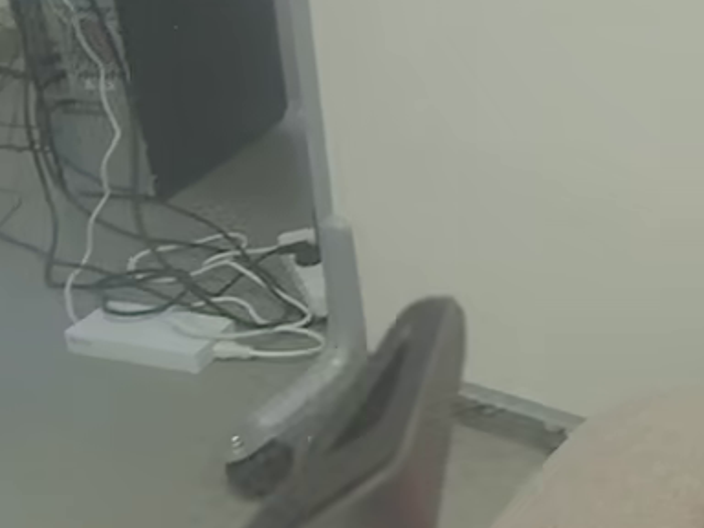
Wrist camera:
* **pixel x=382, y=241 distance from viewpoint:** 101.8 cm
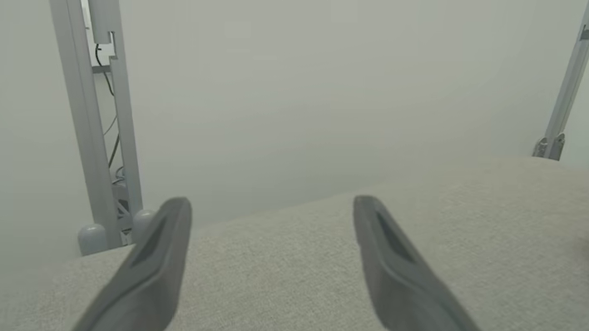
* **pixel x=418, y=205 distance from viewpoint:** 41.3 cm
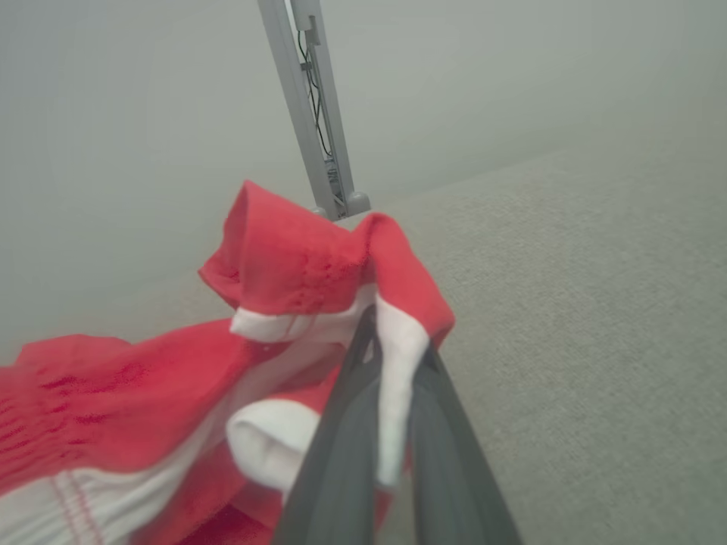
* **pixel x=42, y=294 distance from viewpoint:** 59.0 cm
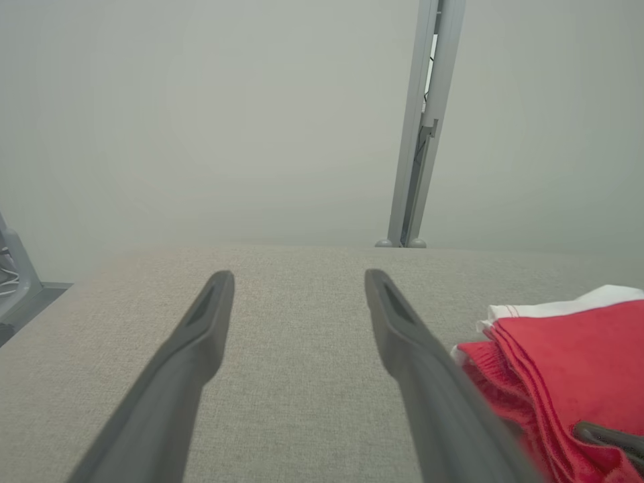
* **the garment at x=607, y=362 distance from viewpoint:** 20.1 cm
